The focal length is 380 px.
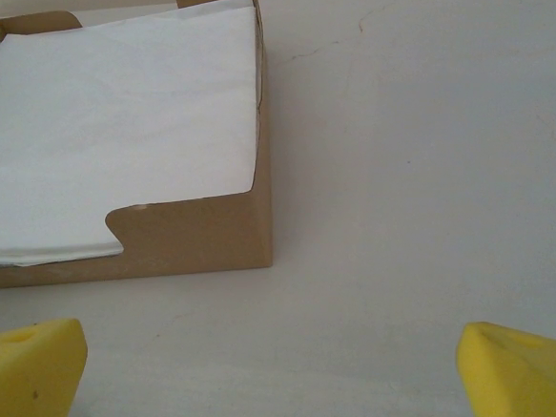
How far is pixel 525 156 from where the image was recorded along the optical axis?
21.1 cm

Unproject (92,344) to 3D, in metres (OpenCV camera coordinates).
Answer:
(-0.086, 0.063, 0.171)

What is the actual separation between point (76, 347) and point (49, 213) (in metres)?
0.101

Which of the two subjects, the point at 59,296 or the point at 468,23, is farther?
the point at 468,23

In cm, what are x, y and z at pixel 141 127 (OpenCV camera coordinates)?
(-7.4, -4.4, 20.0)

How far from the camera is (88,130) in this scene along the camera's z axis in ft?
0.666

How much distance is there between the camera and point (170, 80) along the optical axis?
22.5cm

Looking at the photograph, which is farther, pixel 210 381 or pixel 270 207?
pixel 270 207

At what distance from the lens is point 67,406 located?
88mm

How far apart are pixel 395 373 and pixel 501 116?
0.173 meters

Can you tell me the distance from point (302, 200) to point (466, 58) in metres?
0.174

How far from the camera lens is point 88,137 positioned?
0.199 metres

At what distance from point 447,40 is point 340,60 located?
0.275 ft

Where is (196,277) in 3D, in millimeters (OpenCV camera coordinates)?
(-41, 34, 186)

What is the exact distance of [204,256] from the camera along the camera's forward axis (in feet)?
0.574

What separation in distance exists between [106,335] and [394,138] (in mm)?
192

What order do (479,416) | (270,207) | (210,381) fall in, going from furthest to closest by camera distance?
(270,207), (210,381), (479,416)

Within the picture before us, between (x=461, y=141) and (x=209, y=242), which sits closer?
(x=209, y=242)

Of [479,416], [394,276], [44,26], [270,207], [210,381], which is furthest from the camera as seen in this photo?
[44,26]

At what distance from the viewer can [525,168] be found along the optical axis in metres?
0.206

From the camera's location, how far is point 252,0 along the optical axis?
0.901ft

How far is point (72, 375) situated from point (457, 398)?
13.3 cm

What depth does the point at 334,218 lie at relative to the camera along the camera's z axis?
20.0 cm
